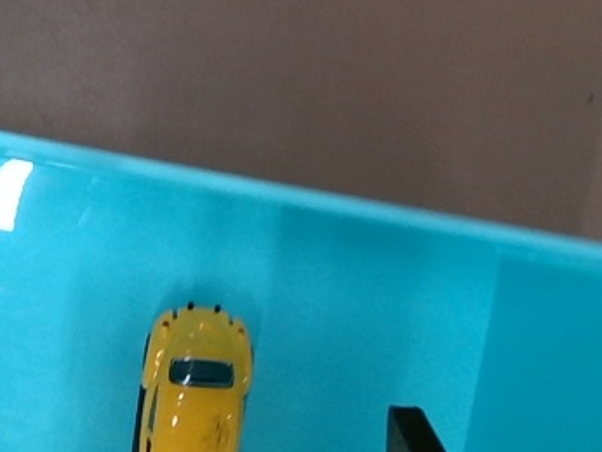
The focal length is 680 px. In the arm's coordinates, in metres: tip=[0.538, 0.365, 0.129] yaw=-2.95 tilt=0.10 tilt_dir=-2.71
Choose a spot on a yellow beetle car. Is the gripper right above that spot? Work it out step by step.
Yellow beetle car: at (197, 371)
Spot straight below the gripper: (179, 286)
Gap right in the image ≈ 0.005 m
Gap up in the image ≈ -0.024 m
Image right, in the arm's axes = (cos(yaw), sin(yaw)) = (cos(-2.95), sin(-2.95)) = (-0.982, -0.190)
Image up, in the arm's axes = (-sin(yaw), cos(yaw)) = (0.190, -0.982)
Move = gap right × image right + gap up × image up = 0.005 × (-0.982, -0.190) + (-0.024) × (0.190, -0.982) = (-0.009, 0.023) m
Target = tip + move = (0.538, 0.365) + (-0.009, 0.023) = (0.529, 0.388) m
Length of the move = √((-0.009)² + 0.023²) = 0.025 m
Lined up (within 0.02 m)? 0.025 ≥ 0.02, so no
